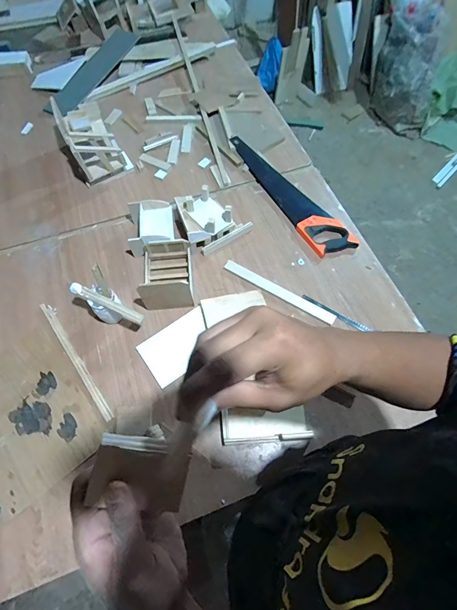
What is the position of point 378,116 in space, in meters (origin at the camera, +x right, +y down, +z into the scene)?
(1.004, -1.265, 2.141)

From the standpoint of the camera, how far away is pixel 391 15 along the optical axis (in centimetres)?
183.2

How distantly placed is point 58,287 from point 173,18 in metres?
1.188

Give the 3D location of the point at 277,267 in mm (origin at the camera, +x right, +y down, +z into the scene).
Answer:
(132, -100, 868)

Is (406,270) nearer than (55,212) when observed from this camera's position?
No

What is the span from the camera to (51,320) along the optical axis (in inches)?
31.02

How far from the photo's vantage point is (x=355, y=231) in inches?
35.72

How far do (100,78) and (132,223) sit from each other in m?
0.676

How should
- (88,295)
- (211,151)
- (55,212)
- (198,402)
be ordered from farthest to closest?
(211,151), (55,212), (88,295), (198,402)

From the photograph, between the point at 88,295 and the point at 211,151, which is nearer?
the point at 88,295

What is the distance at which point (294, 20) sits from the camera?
1906mm

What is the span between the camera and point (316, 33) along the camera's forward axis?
6.442 feet

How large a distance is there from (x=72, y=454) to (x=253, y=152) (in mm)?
951

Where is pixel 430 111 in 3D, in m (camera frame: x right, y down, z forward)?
(1.316, -1.261, 2.085)

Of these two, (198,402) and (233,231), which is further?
(233,231)

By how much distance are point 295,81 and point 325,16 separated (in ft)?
1.141

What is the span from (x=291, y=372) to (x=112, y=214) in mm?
869

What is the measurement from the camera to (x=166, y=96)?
1.135 m

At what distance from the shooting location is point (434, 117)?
2114 millimetres

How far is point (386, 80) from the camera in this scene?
2.022 meters

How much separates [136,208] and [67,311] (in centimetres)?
32.2

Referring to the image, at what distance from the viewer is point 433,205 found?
188.1 centimetres

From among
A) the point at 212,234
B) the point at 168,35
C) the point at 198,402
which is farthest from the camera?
the point at 168,35
